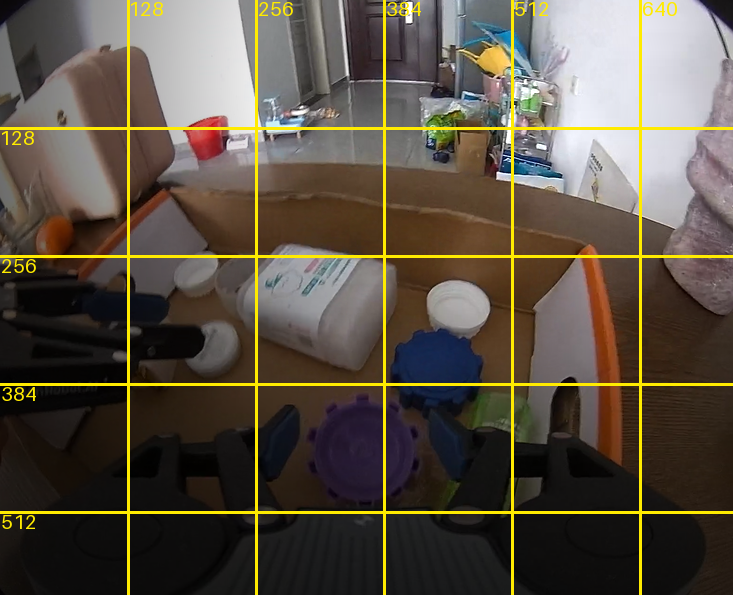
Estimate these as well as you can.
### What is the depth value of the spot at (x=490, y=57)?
173.1 cm

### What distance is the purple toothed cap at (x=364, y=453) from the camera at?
13.3 cm

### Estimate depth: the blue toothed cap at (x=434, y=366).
18.5 cm

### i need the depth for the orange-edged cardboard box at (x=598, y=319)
14.0 cm

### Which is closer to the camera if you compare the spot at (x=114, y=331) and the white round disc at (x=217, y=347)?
the spot at (x=114, y=331)

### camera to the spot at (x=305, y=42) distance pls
276.0 cm

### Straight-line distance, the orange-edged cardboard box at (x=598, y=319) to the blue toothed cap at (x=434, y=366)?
9.1 cm

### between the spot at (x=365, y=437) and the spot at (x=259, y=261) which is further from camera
the spot at (x=259, y=261)

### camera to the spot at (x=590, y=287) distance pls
15.8 cm

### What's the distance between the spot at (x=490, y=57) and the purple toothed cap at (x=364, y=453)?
239.9 cm

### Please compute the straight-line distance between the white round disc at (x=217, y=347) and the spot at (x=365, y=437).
12.2 cm

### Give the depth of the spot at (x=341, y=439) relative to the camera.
13.6 cm

